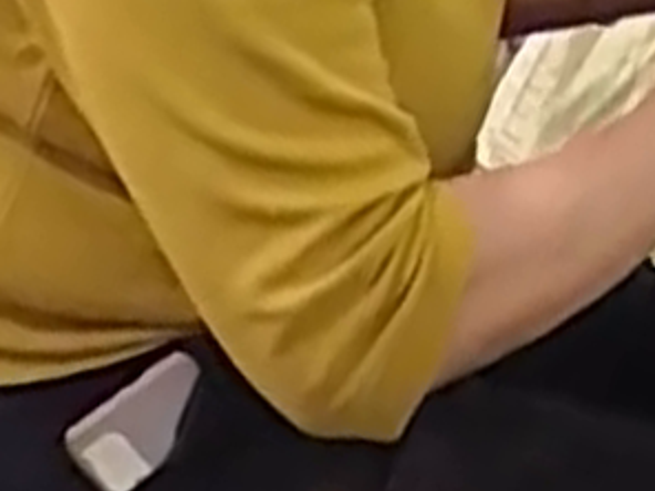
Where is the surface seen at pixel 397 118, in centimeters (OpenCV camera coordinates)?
(2.7, -5.0, 67.7)

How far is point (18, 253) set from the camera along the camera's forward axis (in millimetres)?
780

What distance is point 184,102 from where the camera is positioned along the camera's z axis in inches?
25.88

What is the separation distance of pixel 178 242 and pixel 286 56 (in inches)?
3.50

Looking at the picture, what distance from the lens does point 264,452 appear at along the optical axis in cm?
81.0

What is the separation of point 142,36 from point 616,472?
0.325 meters

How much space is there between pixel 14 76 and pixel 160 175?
9.3 centimetres

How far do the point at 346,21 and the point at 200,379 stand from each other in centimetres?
20.7

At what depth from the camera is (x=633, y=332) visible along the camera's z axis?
0.895 meters

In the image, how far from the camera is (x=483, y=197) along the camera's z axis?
2.336 feet

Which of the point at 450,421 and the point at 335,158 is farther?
the point at 450,421

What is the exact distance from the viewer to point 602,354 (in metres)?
0.887

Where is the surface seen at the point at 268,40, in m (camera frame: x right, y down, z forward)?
(-0.022, -0.076, 0.648)

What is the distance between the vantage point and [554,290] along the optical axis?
70.4 centimetres

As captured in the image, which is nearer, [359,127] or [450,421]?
[359,127]

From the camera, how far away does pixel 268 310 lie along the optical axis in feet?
2.197

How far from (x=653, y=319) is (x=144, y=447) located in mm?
282

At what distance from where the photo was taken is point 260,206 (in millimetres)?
658

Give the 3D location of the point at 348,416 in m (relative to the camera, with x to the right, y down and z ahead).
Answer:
(0.009, 0.070, 0.697)
